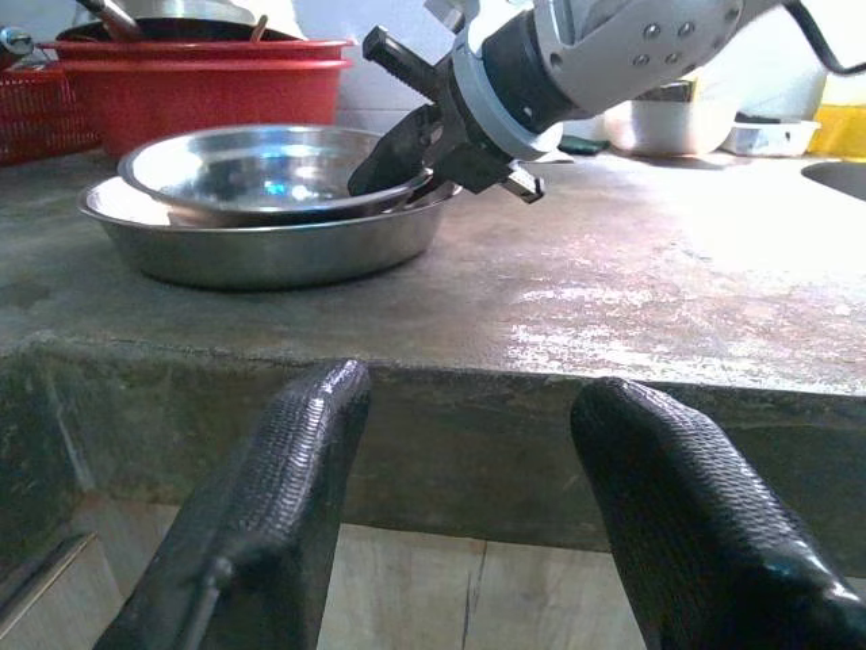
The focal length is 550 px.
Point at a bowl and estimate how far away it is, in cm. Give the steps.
Location: (642, 127)
Opposite edges: (605, 129), (731, 126)
Size in the image = √((731 − 605)² + (129 − 126)²) = 126 px
True size ≈ 12.3 cm
Distance = focal length × true size / size in the image = 550 × 12.3 / 126 = 53.7 cm
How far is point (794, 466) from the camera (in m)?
0.171
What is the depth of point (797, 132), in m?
0.565
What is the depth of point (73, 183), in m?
0.445
